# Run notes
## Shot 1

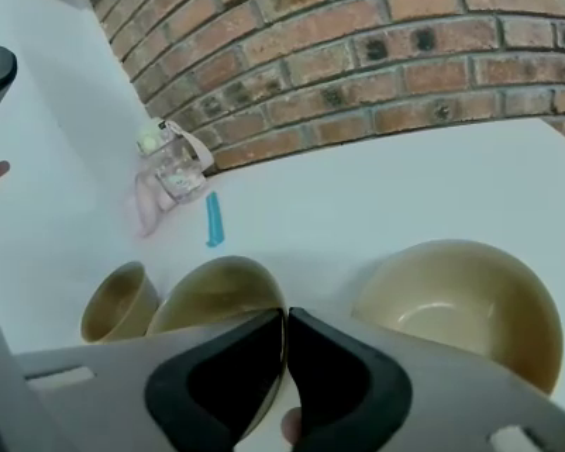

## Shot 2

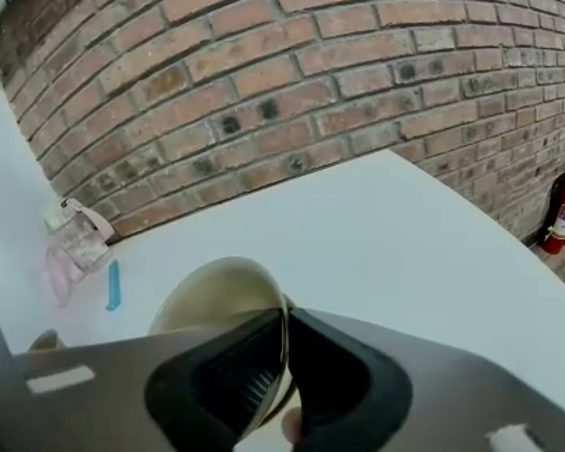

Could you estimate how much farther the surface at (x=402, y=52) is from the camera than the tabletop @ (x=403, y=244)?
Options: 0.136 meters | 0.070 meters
0.070 meters
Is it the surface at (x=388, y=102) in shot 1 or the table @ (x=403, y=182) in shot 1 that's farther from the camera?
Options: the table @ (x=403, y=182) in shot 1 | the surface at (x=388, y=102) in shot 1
the surface at (x=388, y=102) in shot 1
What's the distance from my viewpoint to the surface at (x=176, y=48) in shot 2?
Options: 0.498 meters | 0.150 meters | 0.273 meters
0.273 meters
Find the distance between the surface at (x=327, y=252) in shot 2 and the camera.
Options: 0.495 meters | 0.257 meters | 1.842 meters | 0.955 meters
0.257 meters
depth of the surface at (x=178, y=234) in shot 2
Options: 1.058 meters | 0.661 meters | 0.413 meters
0.413 meters
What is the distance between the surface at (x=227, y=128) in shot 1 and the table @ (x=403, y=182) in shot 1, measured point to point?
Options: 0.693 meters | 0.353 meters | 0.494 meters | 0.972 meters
0.353 meters
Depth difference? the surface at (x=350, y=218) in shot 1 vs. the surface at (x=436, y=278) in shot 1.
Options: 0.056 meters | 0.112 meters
0.112 meters
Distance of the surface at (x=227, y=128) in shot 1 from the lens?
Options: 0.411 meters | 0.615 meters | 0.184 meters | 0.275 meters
0.411 meters
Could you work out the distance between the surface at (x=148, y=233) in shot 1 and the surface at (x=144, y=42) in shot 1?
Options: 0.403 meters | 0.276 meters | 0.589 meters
0.403 meters
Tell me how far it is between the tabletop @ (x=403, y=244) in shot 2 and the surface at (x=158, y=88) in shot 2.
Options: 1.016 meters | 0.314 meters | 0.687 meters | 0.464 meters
0.464 meters
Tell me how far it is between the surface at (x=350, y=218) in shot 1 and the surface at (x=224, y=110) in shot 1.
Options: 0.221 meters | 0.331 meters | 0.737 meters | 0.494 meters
0.331 meters
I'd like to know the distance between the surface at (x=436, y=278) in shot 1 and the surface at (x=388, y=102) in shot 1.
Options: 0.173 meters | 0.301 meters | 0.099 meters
0.301 meters
